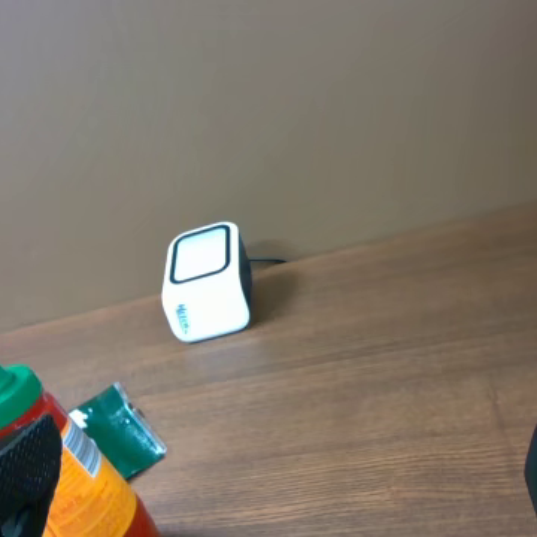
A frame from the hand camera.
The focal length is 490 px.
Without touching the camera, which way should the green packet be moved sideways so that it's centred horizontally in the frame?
right
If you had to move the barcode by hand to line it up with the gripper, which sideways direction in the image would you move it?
right
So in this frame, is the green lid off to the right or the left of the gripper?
left
